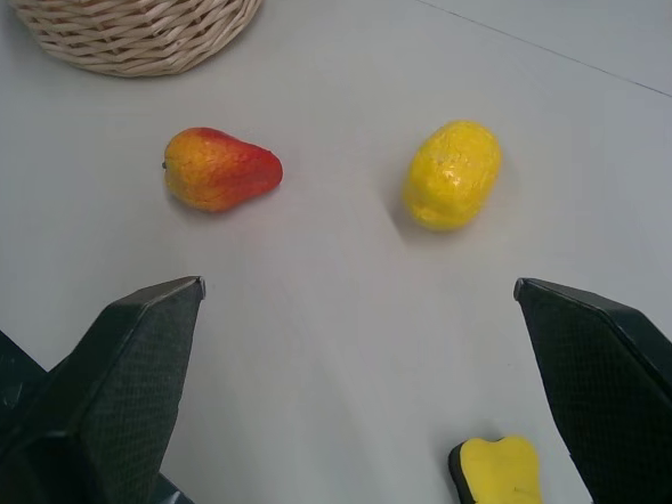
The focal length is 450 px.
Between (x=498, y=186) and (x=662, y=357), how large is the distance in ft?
0.867

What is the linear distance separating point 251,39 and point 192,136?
157 mm

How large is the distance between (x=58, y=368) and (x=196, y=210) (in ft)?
0.844

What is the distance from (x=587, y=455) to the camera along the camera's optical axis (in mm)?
75

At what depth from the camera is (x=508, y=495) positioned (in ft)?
0.679

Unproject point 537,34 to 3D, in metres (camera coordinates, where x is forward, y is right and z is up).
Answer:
(0.388, 0.174, 0.187)

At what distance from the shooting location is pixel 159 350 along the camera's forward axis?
0.076m

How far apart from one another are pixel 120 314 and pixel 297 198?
9.58 inches

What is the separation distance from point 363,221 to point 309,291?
0.060 meters

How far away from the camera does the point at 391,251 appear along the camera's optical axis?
29.2 centimetres

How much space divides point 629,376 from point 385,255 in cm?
22.6

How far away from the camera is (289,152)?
1.072 feet

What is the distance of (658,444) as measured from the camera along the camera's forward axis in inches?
2.39

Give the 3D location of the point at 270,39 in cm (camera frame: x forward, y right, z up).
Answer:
(37.8, -5.5, 18.0)

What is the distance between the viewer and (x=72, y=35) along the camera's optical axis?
322mm

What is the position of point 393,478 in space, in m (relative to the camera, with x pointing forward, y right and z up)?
(0.232, 0.029, -0.117)

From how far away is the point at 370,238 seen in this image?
29.6 cm

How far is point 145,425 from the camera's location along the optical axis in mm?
69

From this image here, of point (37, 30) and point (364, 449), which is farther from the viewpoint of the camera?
point (37, 30)

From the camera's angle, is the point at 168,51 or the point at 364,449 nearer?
the point at 364,449

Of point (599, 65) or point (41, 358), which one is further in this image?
point (599, 65)
